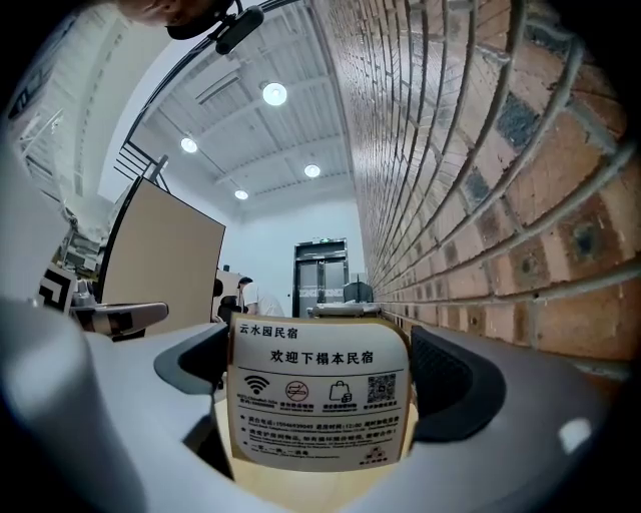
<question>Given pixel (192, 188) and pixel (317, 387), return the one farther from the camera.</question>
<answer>For pixel (192, 188) versus pixel (317, 387), the deeper object is pixel (192, 188).</answer>
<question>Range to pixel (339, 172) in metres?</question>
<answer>The photo places pixel (339, 172) at a depth of 5.42 m.</answer>
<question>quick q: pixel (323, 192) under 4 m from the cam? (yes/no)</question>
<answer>no</answer>
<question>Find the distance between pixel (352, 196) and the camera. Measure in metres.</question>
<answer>Pixel (352, 196) is at a depth of 5.24 m.</answer>
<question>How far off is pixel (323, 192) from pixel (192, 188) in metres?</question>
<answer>distance from pixel (192, 188) to pixel (323, 192) is roughly 4.75 m</answer>
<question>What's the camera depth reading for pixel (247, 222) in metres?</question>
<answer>The distance from the camera to pixel (247, 222) comes out to 6.17 m.</answer>
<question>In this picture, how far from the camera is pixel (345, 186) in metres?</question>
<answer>Pixel (345, 186) sits 5.43 m from the camera.</answer>
